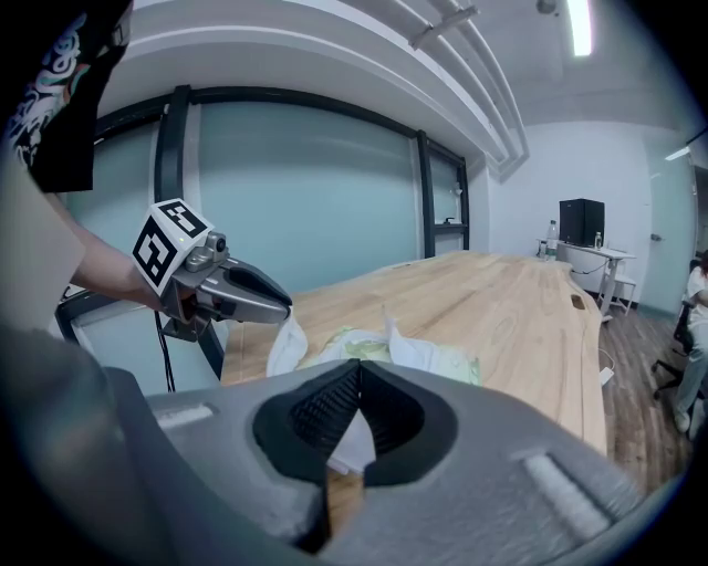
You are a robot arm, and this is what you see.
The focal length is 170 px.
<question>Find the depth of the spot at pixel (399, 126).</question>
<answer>1.044 m</answer>
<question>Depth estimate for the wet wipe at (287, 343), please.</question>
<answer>0.202 m</answer>
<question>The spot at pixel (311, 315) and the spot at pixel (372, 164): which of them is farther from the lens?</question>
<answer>The spot at pixel (372, 164)</answer>
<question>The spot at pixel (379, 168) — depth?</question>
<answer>1.099 m</answer>
